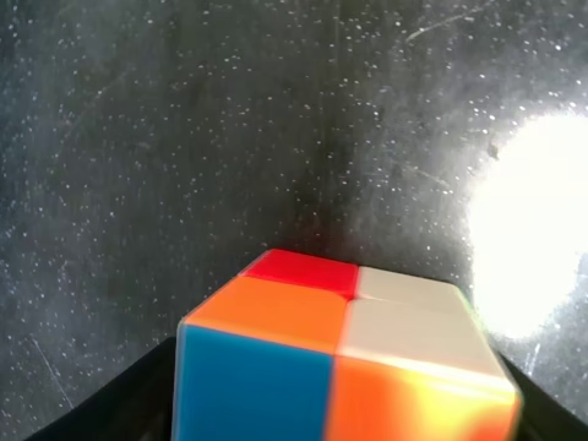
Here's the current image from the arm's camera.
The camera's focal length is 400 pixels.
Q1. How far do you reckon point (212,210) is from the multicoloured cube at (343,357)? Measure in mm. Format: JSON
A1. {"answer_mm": 65}

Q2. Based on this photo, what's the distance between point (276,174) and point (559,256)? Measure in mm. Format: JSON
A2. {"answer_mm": 73}

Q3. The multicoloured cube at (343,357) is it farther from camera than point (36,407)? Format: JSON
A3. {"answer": false}

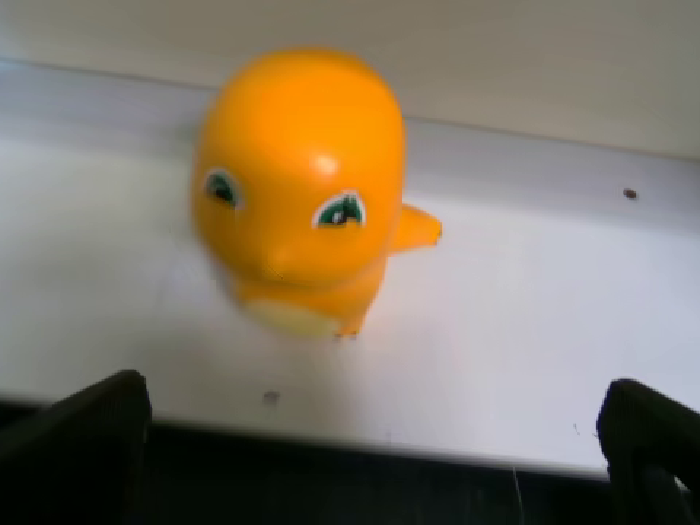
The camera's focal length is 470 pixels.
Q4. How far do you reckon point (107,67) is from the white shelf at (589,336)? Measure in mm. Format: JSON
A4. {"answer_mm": 308}

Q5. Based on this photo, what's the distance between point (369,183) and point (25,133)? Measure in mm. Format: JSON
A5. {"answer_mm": 228}

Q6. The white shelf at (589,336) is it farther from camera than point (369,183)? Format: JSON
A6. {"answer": true}

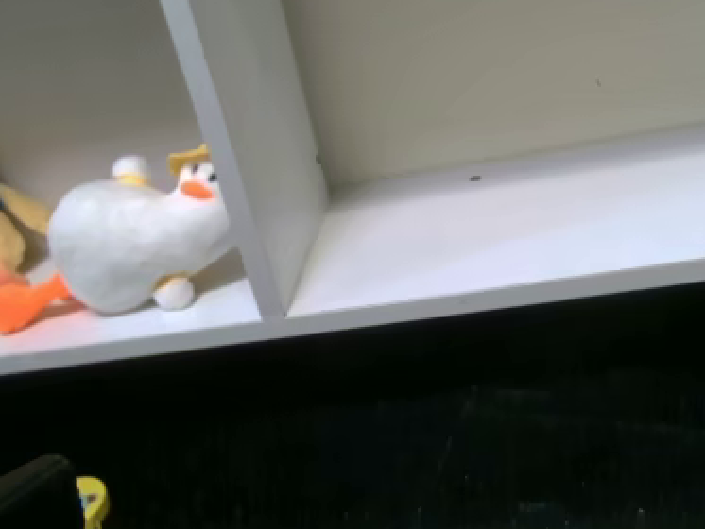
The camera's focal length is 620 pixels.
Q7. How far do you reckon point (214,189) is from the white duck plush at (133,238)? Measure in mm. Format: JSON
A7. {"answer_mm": 52}

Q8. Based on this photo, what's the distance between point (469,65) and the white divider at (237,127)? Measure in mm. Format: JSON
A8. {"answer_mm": 226}

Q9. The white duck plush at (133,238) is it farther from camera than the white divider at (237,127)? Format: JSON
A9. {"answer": true}

